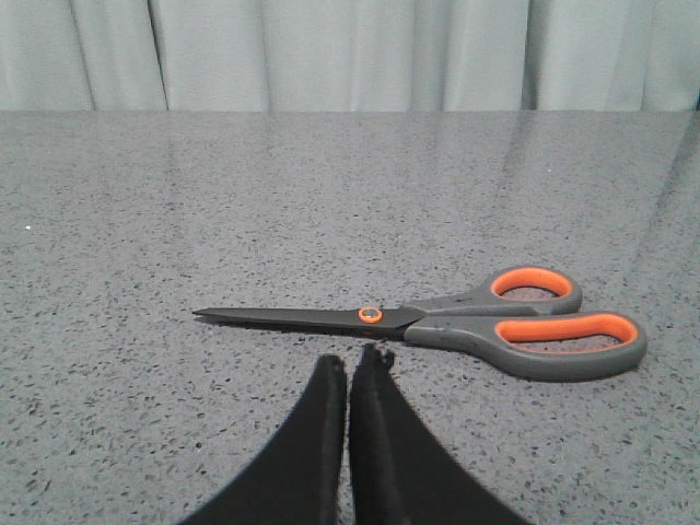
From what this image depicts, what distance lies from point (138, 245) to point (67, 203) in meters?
0.08

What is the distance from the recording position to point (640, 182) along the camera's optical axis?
0.43 metres

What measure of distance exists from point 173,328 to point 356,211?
6.25 inches

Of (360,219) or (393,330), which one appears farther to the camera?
(360,219)

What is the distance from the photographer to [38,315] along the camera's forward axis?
251mm

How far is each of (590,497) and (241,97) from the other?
495 mm

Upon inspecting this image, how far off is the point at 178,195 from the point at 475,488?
0.34 m

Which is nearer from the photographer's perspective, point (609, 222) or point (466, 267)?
point (466, 267)

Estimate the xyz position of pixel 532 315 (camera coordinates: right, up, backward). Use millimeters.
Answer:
(85, -35, -254)

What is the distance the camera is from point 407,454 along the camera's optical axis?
0.252 ft

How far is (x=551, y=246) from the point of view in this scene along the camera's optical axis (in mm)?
332

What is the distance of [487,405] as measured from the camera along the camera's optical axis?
211 millimetres

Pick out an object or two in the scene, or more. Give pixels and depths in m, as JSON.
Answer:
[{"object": "orange pivot", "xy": [371, 315], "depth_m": 0.245}]

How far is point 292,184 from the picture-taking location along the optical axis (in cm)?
40.6

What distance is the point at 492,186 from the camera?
0.42 meters

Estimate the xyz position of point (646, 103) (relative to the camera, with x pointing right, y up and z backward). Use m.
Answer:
(0.381, 0.177, -0.700)

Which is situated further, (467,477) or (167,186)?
(167,186)

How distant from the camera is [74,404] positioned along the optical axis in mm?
203
